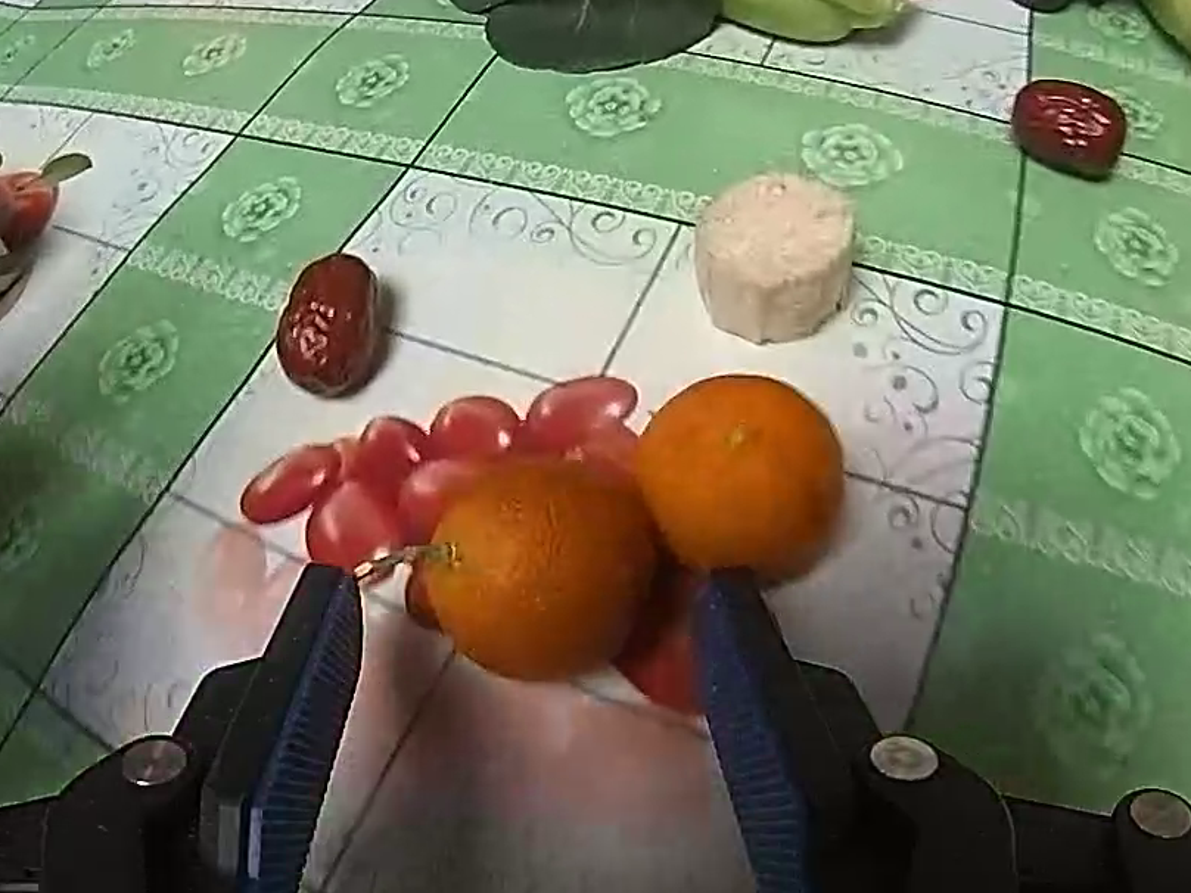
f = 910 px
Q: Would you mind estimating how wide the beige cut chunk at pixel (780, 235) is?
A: Around 2.7 centimetres.
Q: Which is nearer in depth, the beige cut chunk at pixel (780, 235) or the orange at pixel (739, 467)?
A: The orange.
